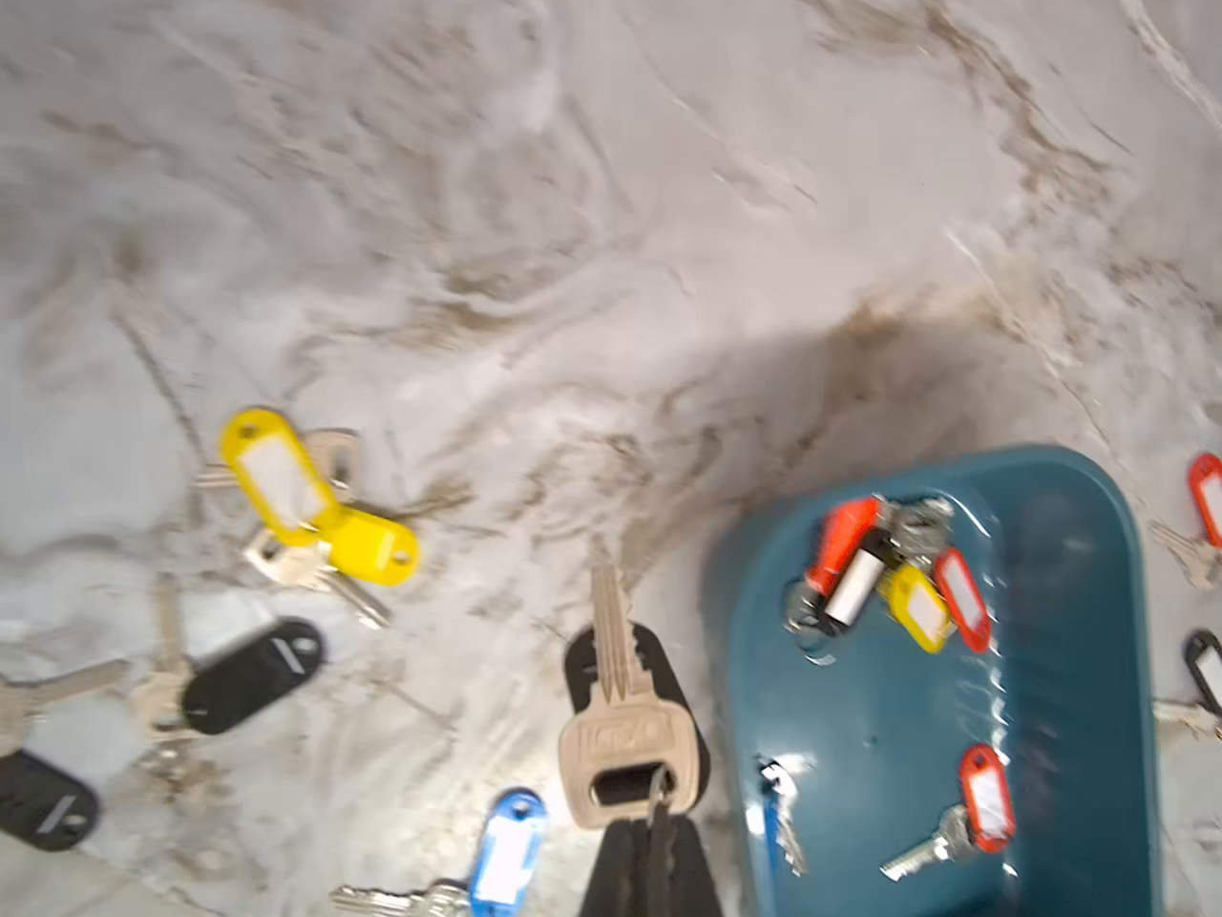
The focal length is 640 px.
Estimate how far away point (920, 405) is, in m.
0.282
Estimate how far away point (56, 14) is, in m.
0.199
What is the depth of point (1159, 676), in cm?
33.1
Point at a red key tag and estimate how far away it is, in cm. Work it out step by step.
Position in the image: (954, 577)
Edges: (942, 553), (987, 649)
Size in the image = √((987 − 942)² + (649 − 553)²) = 106 px
Real size ≈ 4.8 cm
Distance from the camera = focal length × real size / size in the image = 640 × 4.8 / 106 = 29.0 cm
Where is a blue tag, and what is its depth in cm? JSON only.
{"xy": [515, 824], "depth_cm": 25.1}
